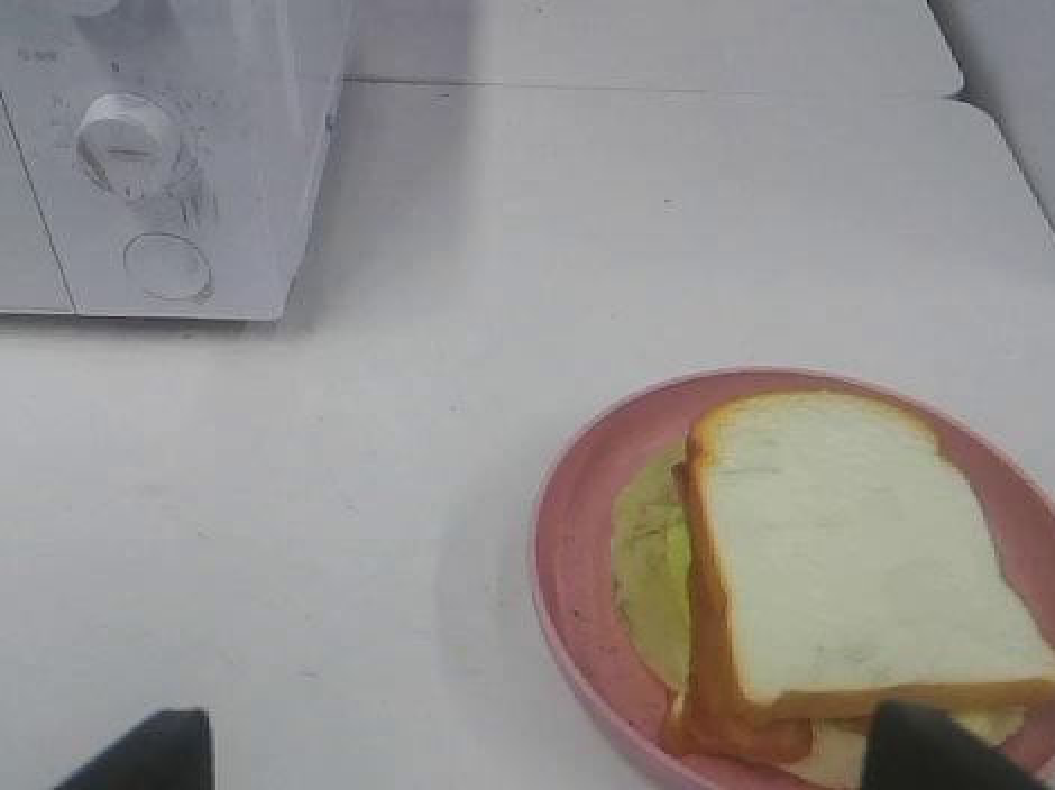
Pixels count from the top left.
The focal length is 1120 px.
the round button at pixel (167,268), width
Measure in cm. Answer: 3.5 cm
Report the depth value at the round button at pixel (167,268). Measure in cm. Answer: 49.2 cm
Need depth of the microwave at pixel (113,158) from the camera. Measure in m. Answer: 0.433 m
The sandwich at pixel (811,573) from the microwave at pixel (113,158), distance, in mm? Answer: 304 mm
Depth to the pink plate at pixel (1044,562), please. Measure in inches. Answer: 16.8 in
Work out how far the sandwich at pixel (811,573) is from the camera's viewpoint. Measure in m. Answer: 0.380 m
